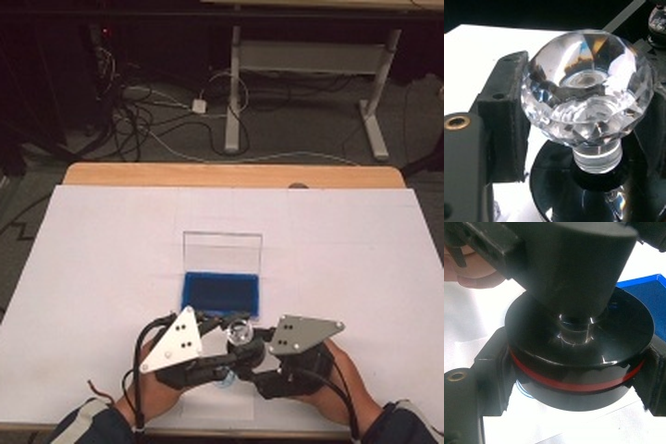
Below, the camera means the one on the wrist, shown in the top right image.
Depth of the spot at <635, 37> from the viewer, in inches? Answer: 5.9 in
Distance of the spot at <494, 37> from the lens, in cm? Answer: 51.9 cm
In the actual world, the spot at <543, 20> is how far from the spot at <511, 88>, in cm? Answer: 116.9 cm
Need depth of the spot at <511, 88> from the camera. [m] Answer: 0.086 m
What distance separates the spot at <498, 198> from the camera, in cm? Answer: 23.5 cm
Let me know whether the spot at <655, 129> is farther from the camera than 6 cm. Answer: yep
